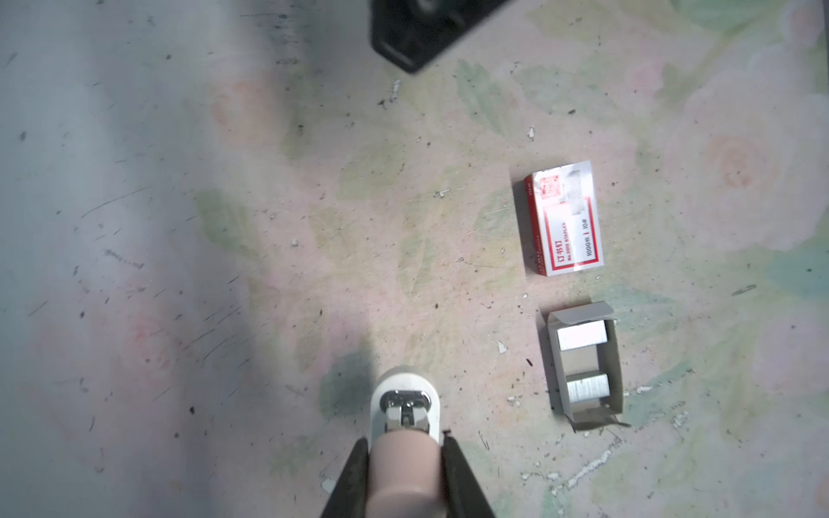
Tell me the coordinates of the staples in the camera's frame of reference, where the axes are x right, y down, z forward, in centimeters.
Answer:
10.5, 5.6, 16.6
